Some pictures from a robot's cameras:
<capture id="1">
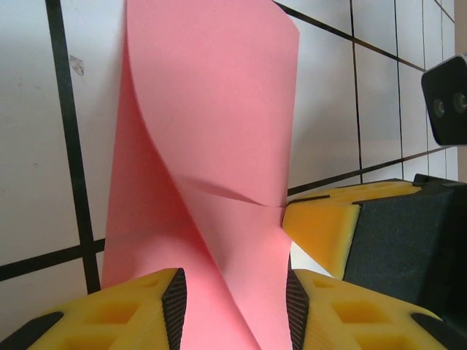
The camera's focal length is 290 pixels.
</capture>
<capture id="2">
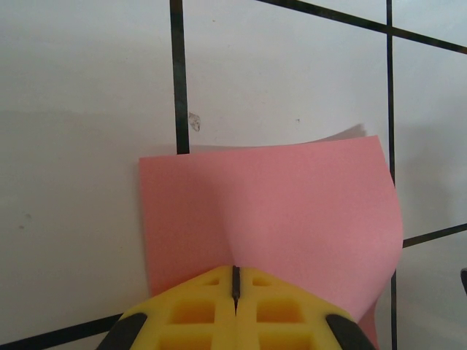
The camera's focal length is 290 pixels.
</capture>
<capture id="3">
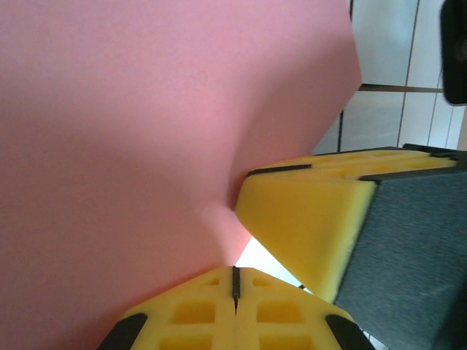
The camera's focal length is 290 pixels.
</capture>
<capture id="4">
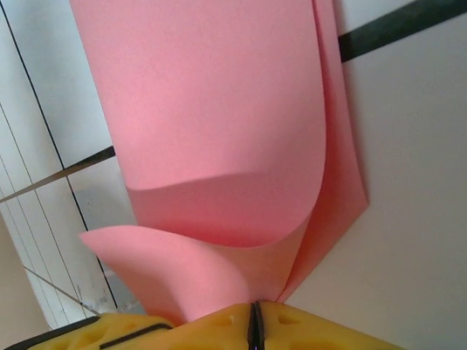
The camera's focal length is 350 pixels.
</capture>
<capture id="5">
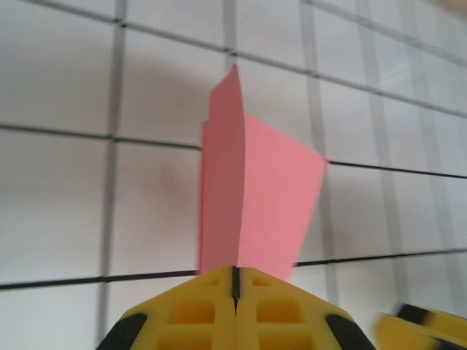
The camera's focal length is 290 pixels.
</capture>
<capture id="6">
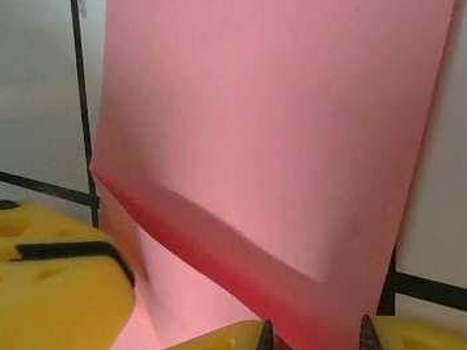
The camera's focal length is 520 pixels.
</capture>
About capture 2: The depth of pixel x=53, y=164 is 7.2 cm.
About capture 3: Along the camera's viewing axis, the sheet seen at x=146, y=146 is 7.4 cm out.
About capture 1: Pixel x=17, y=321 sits 7.7 cm from the camera.
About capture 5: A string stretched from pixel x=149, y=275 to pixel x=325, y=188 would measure 18.6 cm.
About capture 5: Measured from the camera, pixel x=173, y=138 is 23.4 cm away.
